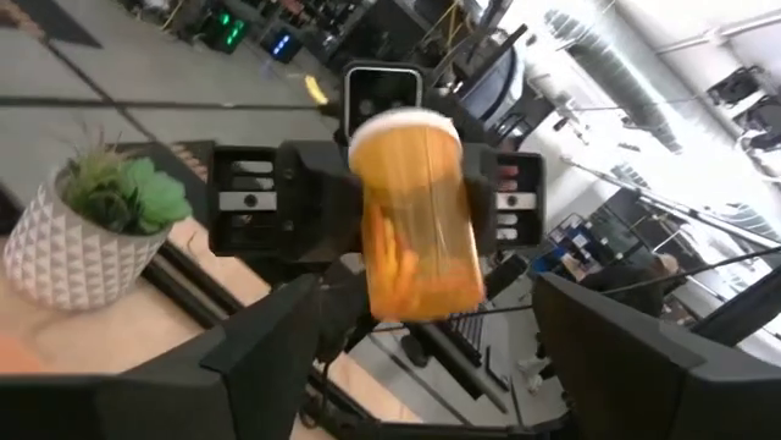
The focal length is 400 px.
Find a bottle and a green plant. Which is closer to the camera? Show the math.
Bottle: at (424, 276), depth ≈ 12.7 cm
Green plant: at (126, 196), depth ≈ 41.5 cm
Comparison: 12.7 < 41.5
Closer: bottle
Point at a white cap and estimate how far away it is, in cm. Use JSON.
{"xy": [405, 116], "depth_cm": 13.2}
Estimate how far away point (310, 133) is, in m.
4.463
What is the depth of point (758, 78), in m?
2.806
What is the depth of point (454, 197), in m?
0.134
